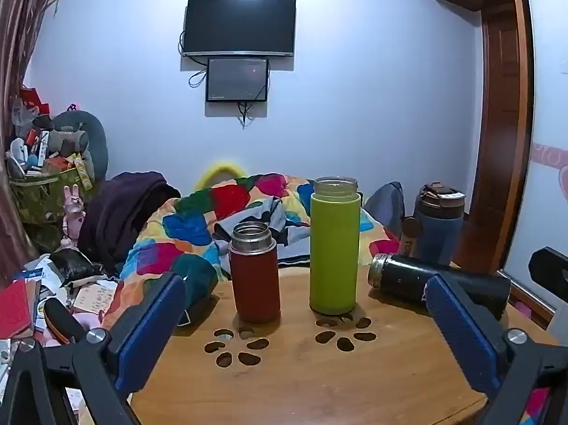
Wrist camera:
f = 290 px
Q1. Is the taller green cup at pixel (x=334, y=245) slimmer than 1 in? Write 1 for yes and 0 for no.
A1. 0

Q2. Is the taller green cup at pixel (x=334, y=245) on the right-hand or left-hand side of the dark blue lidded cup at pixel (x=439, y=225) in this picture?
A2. left

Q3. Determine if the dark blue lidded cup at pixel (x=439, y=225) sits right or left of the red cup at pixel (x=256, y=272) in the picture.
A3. right

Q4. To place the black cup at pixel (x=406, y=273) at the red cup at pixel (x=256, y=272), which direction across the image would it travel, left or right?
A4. left

